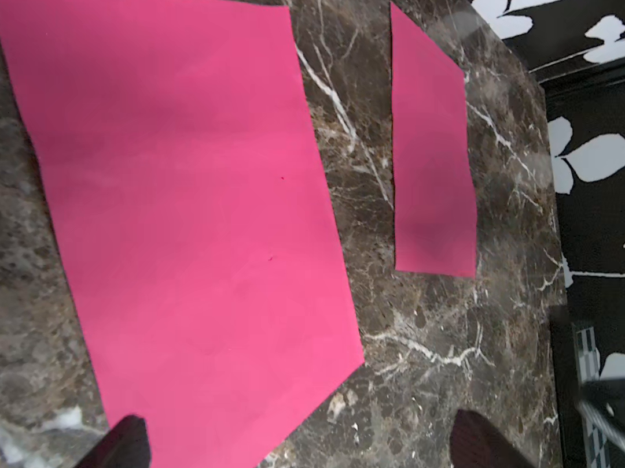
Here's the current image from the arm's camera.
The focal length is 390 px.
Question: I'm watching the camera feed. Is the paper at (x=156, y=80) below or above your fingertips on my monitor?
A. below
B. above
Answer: B. above

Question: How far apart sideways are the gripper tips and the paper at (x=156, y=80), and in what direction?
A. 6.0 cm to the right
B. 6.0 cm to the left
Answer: B. 6.0 cm to the left

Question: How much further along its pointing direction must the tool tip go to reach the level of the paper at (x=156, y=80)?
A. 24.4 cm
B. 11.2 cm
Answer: B. 11.2 cm

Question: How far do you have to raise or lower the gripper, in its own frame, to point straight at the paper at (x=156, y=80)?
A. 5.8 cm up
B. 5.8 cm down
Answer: A. 5.8 cm up

